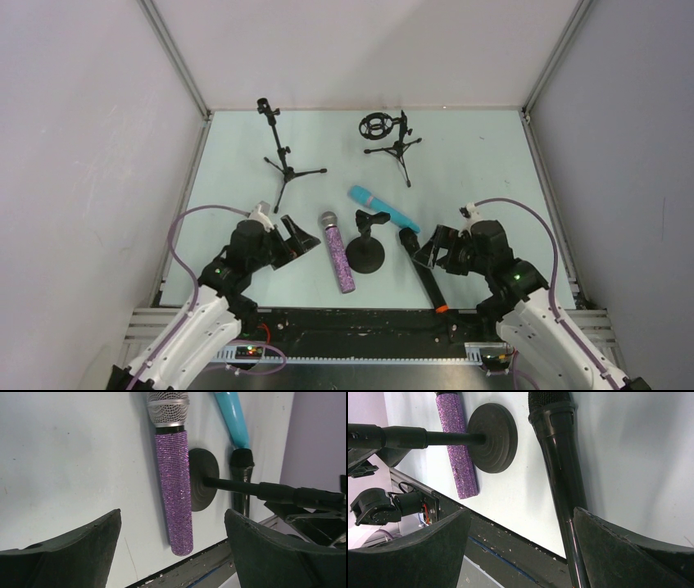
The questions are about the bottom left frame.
How far forward must the end effector still travel before its fingertips draw level with the purple microphone at pixel (175, 486)? Measure in millimetres. Answer in JSON.
=> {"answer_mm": 72}
how much to nudge the hand left or right for the purple microphone at pixel (175, 486)
Measure in millimetres. Answer in JSON. Use signs: + is left.
=> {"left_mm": -4}
